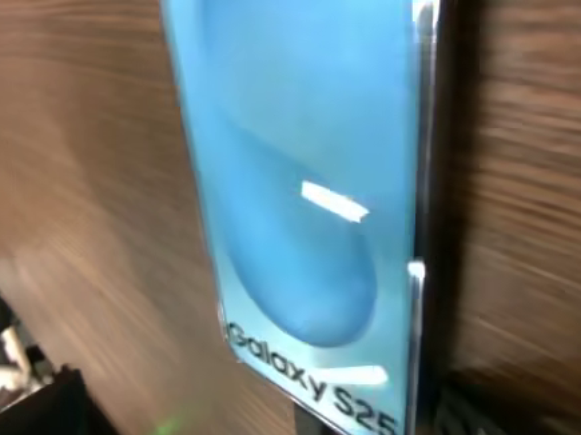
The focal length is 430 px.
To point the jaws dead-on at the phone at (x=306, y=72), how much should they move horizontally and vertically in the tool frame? right by 0.3 inches, then up by 2.6 inches
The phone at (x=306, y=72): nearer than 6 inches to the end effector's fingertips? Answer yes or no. yes
